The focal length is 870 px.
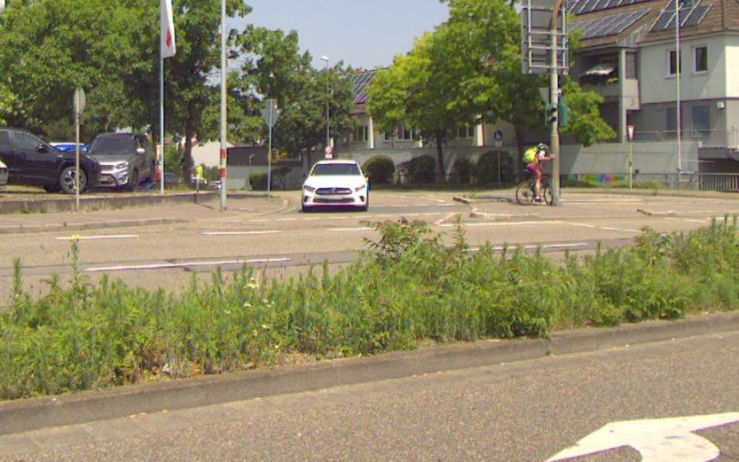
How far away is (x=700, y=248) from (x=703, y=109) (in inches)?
1679

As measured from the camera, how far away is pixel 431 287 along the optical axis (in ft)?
23.7

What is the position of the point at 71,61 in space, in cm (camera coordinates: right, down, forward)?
(-1378, -752, 3860)

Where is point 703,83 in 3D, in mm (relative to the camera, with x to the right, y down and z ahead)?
(16706, -7426, 48908)

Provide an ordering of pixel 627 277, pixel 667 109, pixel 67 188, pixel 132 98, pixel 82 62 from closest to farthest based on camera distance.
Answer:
pixel 627 277
pixel 67 188
pixel 132 98
pixel 82 62
pixel 667 109

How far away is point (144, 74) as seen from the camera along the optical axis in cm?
2930

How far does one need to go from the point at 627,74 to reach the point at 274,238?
4213cm

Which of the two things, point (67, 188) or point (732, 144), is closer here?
point (67, 188)

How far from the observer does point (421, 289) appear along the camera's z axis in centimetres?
685

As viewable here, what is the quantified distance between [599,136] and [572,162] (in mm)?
2413

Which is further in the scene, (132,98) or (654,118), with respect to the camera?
(654,118)

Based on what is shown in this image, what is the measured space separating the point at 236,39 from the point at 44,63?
11.2 meters

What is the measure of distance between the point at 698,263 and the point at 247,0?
1029 inches

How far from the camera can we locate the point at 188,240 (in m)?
13.1

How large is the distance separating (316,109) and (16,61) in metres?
34.1

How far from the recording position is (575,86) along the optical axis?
4863cm

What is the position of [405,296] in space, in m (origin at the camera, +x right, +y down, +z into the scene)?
(0.24, 0.46, 6.76)

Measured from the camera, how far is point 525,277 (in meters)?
8.62

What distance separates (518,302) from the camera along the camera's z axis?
24.1ft

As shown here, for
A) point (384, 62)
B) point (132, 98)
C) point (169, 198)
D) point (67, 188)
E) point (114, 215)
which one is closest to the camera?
point (114, 215)

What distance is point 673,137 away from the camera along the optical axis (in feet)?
160

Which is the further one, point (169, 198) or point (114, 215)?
point (169, 198)

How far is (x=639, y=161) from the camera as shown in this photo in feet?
167
